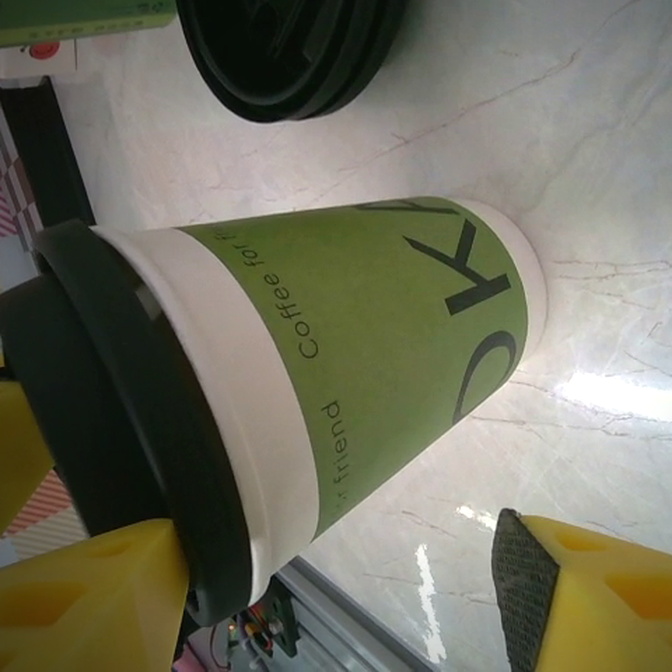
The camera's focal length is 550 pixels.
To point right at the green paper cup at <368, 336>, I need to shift 0.5cm to the right and 2.5cm up.
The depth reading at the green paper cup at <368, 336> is 10.8cm.
